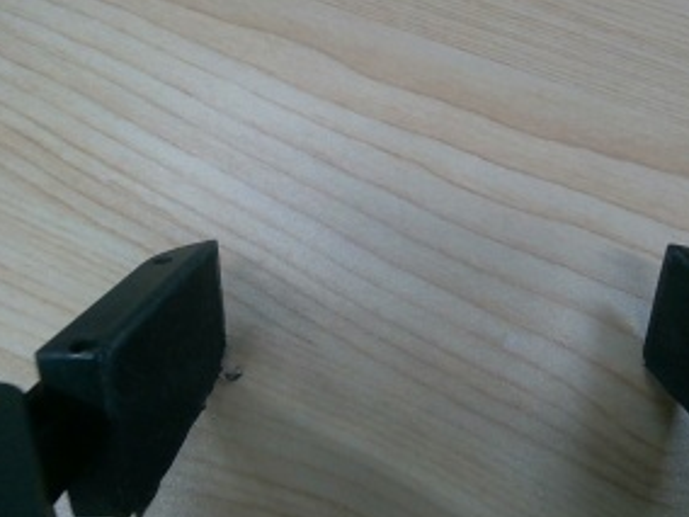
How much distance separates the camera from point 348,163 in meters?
0.123

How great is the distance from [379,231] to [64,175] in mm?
75

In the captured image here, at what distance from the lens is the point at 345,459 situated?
95 millimetres

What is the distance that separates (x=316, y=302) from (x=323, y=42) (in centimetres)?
7.4

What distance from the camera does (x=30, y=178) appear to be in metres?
0.128

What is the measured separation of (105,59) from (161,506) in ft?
0.368

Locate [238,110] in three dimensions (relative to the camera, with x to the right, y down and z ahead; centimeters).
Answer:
(-2.6, -3.7, 13.2)

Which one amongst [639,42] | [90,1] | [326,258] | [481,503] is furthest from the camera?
[90,1]

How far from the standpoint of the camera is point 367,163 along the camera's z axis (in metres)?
0.123

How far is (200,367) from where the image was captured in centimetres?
8.5

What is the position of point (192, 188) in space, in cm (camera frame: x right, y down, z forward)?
(-3.4, -1.6, 12.3)

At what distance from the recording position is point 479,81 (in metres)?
0.131

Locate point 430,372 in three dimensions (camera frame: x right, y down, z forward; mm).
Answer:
(17, 22, 100)

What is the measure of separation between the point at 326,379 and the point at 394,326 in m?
0.017

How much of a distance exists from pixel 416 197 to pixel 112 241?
0.067 metres

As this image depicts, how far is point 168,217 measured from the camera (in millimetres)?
120

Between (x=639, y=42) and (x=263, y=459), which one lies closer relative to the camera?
(x=263, y=459)

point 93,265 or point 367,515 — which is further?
point 93,265

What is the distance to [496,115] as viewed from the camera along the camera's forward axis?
0.126 m

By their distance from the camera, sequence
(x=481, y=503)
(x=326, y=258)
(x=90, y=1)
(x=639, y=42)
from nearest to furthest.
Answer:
1. (x=481, y=503)
2. (x=326, y=258)
3. (x=639, y=42)
4. (x=90, y=1)

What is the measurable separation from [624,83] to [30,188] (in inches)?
5.75

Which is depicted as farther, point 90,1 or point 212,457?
point 90,1

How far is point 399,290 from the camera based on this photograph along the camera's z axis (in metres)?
0.108
